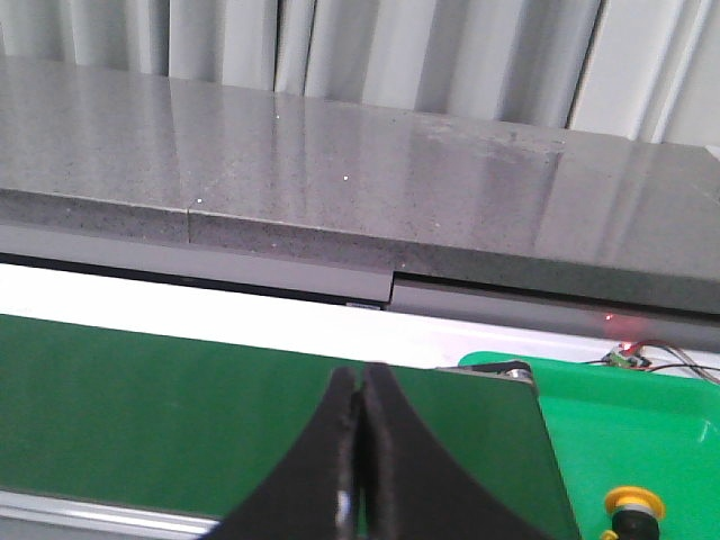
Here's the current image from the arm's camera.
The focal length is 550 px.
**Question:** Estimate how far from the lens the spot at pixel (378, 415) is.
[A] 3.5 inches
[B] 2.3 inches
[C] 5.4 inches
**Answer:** [A] 3.5 inches

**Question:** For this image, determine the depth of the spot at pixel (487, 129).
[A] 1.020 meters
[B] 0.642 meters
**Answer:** [A] 1.020 meters

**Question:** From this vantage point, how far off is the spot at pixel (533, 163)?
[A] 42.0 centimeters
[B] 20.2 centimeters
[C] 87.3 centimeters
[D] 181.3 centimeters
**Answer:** [C] 87.3 centimeters

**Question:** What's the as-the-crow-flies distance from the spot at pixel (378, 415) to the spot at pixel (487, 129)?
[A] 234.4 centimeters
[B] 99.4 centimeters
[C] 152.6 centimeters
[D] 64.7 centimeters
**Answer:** [B] 99.4 centimeters

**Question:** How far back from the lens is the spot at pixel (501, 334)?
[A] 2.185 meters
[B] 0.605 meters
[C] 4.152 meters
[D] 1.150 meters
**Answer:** [B] 0.605 meters

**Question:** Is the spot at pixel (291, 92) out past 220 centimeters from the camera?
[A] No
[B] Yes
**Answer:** [A] No

